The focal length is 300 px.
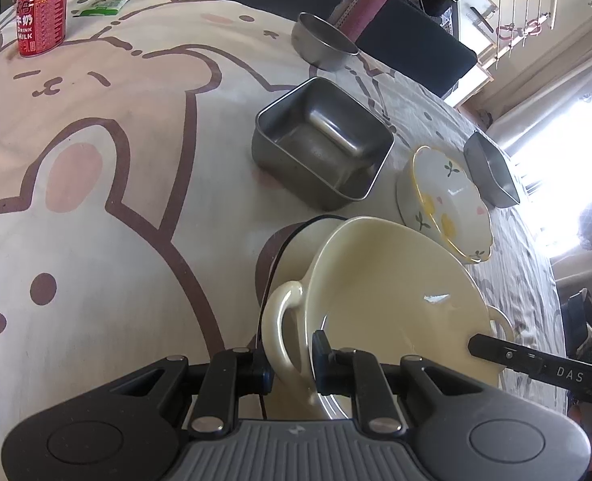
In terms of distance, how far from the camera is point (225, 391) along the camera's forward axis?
2.73 inches

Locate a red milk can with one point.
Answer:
(42, 17)

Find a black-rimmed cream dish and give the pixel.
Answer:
(284, 251)

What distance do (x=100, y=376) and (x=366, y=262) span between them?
0.613 ft

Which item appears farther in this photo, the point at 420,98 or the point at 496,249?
the point at 420,98

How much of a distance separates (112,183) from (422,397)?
0.22 m

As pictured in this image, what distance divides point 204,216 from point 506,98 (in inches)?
127.78

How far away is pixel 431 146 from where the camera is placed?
1.379 feet

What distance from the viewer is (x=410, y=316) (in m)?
0.21

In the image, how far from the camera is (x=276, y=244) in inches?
8.93

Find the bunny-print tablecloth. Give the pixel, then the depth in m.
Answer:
(95, 174), 0.184 m

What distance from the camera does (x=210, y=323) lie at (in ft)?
0.59

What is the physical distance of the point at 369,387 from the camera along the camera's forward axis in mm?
72

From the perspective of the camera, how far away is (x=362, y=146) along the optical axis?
307 mm

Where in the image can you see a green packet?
(99, 5)

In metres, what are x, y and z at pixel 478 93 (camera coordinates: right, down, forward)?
(1.792, -1.505, 2.328)

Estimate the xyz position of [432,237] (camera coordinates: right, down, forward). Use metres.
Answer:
(0.132, -0.005, 0.272)

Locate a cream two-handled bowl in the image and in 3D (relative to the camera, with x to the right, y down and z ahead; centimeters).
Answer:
(385, 291), at (6.4, 3.6, 20.7)

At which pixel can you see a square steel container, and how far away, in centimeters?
(320, 138), 30.1 centimeters

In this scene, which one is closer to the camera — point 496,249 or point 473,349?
point 473,349

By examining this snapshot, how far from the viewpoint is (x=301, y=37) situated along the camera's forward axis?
343 millimetres

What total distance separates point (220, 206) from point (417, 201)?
0.18m
